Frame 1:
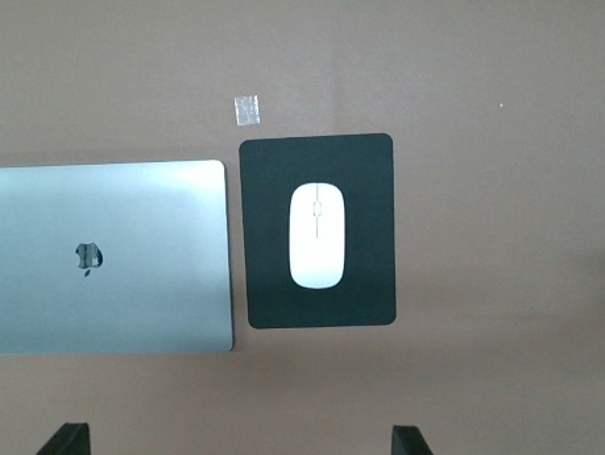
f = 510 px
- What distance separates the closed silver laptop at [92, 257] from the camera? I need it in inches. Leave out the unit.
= 21.6
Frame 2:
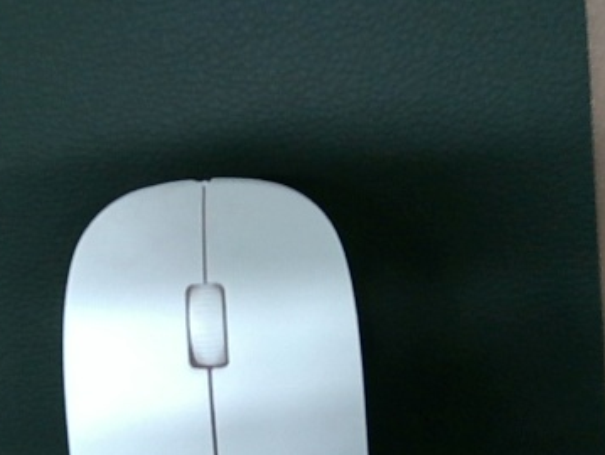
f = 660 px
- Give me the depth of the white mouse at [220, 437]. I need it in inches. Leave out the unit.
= 4.7
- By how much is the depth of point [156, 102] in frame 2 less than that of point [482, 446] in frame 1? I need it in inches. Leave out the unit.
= 17.5
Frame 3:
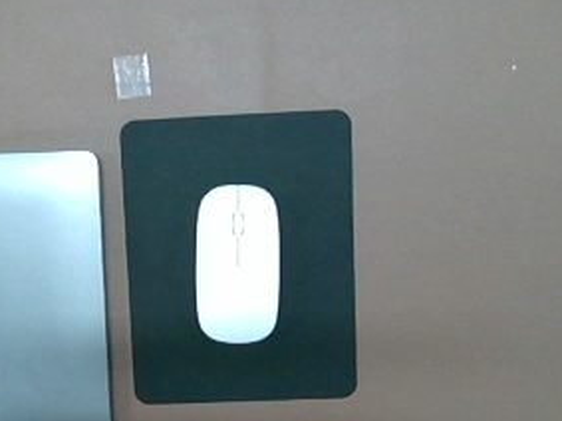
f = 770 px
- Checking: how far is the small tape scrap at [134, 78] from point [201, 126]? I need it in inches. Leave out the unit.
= 2.3
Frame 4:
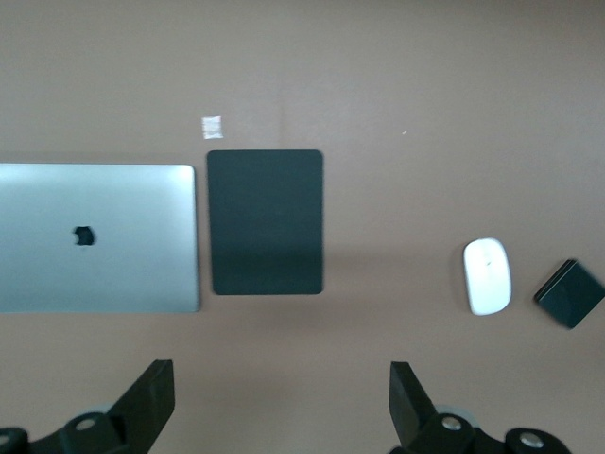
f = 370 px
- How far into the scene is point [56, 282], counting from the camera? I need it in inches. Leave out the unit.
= 20.5
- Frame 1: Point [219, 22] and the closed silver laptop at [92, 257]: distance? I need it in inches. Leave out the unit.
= 11.3
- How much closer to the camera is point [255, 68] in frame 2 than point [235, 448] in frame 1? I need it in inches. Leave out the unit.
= 17.6
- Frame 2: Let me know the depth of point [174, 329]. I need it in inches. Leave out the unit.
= 4.7
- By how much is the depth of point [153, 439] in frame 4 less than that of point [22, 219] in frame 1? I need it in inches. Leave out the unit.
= 16.4
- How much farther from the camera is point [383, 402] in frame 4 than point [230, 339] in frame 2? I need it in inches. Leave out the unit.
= 17.5
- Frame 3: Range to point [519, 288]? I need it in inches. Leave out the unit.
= 22.6
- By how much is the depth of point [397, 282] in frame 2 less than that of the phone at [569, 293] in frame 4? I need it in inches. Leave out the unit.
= 15.7
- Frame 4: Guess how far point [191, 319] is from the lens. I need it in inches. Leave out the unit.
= 21.2
